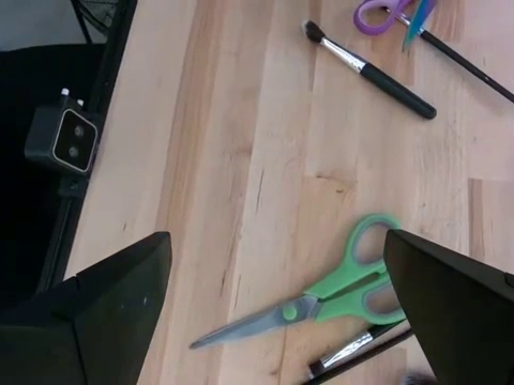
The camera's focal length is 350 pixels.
If a waterline drawn on the image rose steadily from its bottom edge, which of the brush at (371, 73) or the green scissors at (321, 304) would it reach last?
(A) the brush
(B) the green scissors
A

Would the brush at (371, 73) have a bigger row number than the green scissors at (321, 304) in an image array where row 0 is the top?
(A) yes
(B) no
B

Were the brush at (371, 73) moved across to the gripper's other side, would it appear left of the gripper in the image?
(A) yes
(B) no
A

